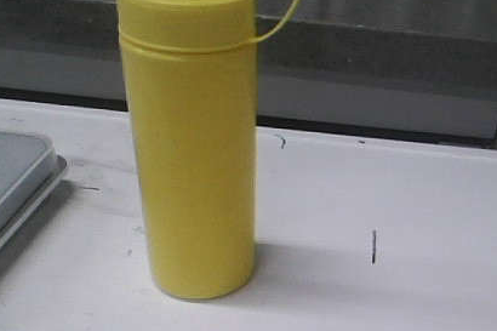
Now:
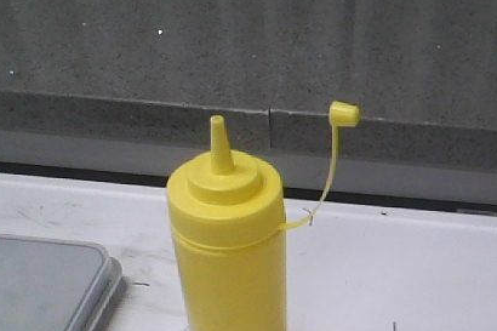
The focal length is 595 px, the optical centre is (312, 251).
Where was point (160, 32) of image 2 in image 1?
out of view
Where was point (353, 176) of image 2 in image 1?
[329, 103]
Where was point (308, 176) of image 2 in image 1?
[282, 105]
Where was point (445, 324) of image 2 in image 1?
[429, 234]
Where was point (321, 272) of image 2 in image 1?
[294, 186]
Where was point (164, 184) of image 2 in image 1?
[123, 108]
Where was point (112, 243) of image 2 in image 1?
[60, 153]
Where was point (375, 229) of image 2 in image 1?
[352, 154]
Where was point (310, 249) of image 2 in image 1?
[282, 167]
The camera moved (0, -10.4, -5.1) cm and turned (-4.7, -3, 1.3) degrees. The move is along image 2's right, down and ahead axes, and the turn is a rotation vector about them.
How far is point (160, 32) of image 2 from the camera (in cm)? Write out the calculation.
In image 1: out of view, so can't triangulate
Depth by eye ~ 63.9 cm
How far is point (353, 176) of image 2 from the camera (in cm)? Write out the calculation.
In image 1: (329, 103)
Lens distortion: small
Corrected for the turn = (329, 103) rotated by (4.7, 3, -1.3) degrees = (357, 49)
Parallax in y = 49 - 176 = -127 px
Pixels from centre = 49 - 251 = -202 px
Depth = (focal length * move down - pixels from centre * move ahead) / parallax = (595 * (-10.4) - (-202) * (-5.1)) / (-127) = (-6188 - 1030.2) / (-127) = -7218.2 / (-127) = 56.8 cm
